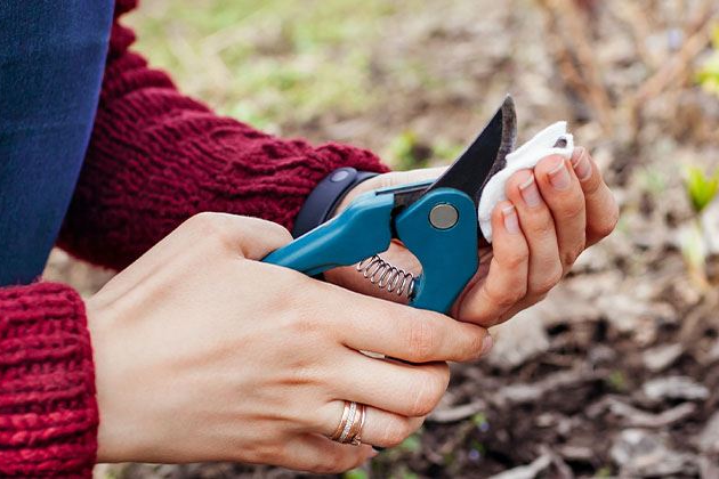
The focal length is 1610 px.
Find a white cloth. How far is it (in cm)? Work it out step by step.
Position in the image: (522, 162)
Opposite edges: (477, 220), (566, 123)
Span in the image = √((566 − 477)² + (220 − 123)²) = 132 px
True span ≈ 4.8 cm
Distance from the camera = focal length × true span ÷ span in the image = 1610 × 4.8 ÷ 132 = 58.5 cm
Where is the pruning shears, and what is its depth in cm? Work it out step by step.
Position in the image: (412, 225)
Opposite edges: (309, 275), (513, 147)
Span in the image = √((513 − 309)² + (275 − 147)²) = 241 px
True span ≈ 9.0 cm
Distance from the camera = focal length × true span ÷ span in the image = 1610 × 9.0 ÷ 241 = 60.1 cm
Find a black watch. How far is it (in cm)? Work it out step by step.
Position in the image: (328, 197)
Opposite edges: (291, 233), (357, 170)
Span in the image = √((357 − 291)² + (233 − 170)²) = 91 px
True span ≈ 3.9 cm
Distance from the camera = focal length × true span ÷ span in the image = 1610 × 3.9 ÷ 91 = 69.0 cm
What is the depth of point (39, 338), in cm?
55.6
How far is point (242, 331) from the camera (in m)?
0.561
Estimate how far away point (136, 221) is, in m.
0.738
